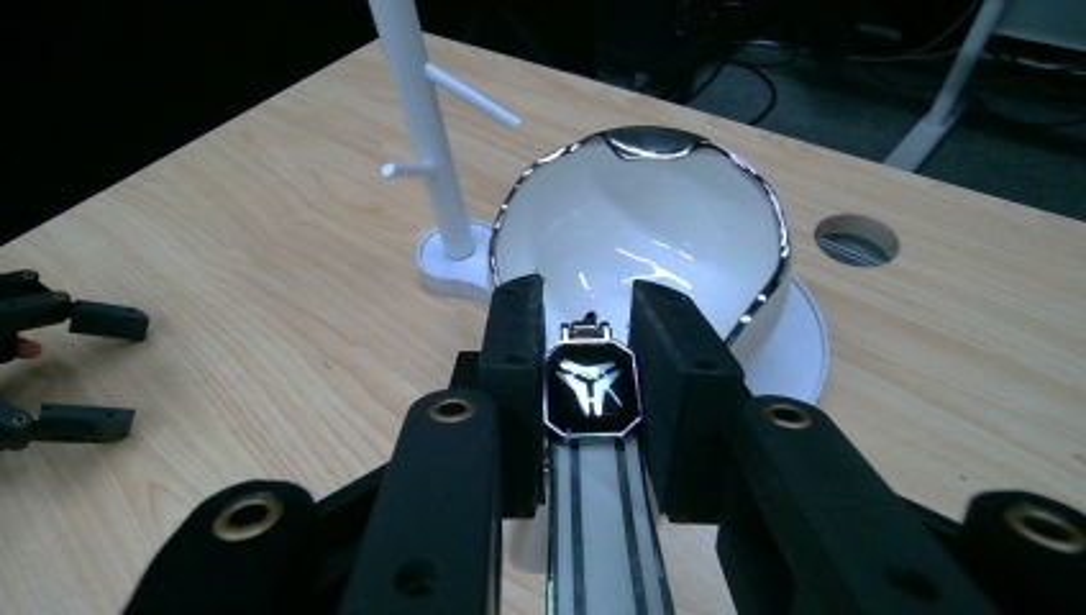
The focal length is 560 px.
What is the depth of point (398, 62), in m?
0.267
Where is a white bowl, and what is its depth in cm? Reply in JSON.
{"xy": [644, 206], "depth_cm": 29.5}
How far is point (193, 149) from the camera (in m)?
0.521
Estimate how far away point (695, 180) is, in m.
0.272
